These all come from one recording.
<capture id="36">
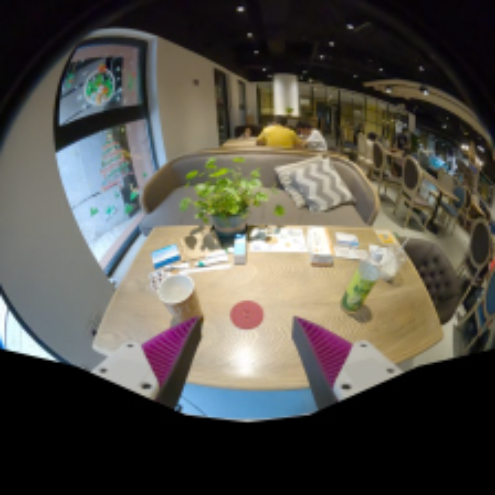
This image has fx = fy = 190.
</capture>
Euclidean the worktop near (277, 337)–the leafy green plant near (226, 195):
45.9 cm
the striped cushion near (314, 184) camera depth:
131.8 cm
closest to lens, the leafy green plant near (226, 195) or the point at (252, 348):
The point at (252, 348)
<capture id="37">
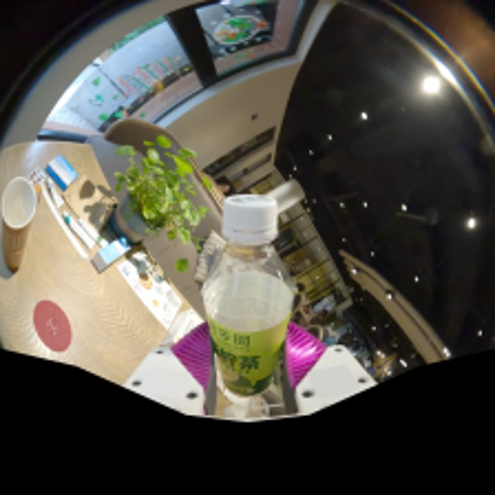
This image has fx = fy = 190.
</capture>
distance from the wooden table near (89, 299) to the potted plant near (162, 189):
29.9 cm
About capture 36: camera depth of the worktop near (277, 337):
44.3 cm
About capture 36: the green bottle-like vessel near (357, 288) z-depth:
41.8 cm
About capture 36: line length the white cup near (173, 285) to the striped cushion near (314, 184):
123.4 cm
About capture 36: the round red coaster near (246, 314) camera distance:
49.8 cm
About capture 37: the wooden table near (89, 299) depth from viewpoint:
27.0 cm
